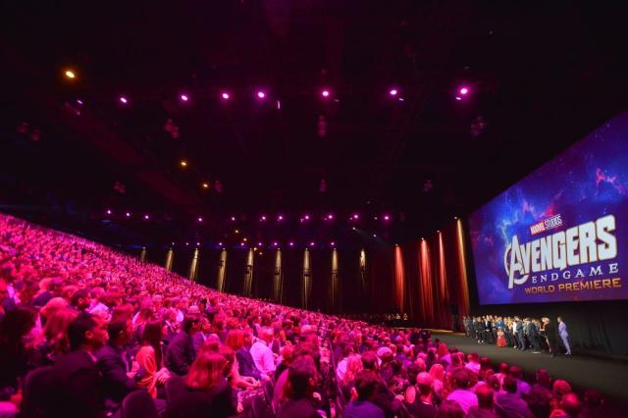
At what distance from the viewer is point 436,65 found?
24.6 ft

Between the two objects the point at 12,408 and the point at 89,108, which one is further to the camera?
the point at 89,108

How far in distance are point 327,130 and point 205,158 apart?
19.2ft

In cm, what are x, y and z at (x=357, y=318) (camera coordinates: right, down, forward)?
(301, 754, 2389)

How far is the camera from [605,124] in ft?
26.0

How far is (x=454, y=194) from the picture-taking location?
48.3 feet

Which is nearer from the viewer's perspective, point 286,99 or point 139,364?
point 139,364

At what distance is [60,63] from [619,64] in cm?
1283

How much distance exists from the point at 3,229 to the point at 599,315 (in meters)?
19.2

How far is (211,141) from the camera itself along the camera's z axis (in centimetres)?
1287

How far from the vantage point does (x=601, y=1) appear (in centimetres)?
630

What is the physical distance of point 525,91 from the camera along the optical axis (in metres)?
8.71

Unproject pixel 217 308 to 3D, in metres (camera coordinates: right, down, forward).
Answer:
(-2.50, 2.57, 8.95)

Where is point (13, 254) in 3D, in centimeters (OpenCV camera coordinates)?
(-867, 132, 999)

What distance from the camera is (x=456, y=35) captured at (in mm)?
6676

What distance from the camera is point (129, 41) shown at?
806cm

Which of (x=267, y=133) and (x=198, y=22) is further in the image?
(x=267, y=133)

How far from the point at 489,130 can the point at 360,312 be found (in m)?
20.2

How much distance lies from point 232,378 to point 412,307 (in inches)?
766

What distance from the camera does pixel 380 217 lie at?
714 inches

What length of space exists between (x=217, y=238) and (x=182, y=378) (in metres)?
26.5

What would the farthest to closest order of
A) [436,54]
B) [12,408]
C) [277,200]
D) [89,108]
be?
[277,200] → [89,108] → [436,54] → [12,408]

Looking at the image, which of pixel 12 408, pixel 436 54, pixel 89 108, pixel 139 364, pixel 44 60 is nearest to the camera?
pixel 12 408
